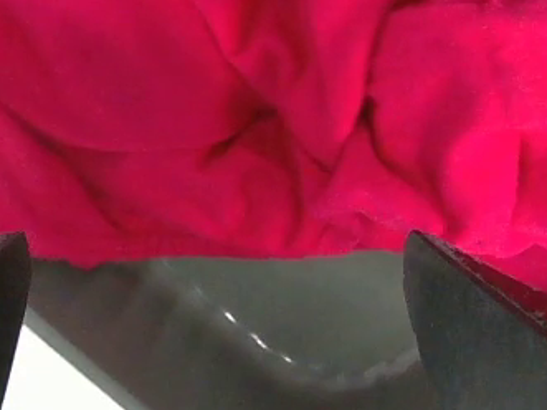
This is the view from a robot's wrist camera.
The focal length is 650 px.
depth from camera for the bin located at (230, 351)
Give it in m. about 0.284m
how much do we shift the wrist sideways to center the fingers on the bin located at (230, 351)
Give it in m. right: 0.006m
